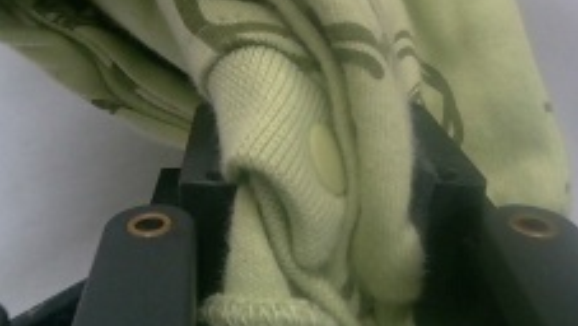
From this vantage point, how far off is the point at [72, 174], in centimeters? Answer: 15.1 centimeters, roughly.
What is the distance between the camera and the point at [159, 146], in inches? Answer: The camera is 6.5 inches from the point at [159, 146].
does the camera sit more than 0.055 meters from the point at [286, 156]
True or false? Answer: true
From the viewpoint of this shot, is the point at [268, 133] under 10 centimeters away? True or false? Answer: true
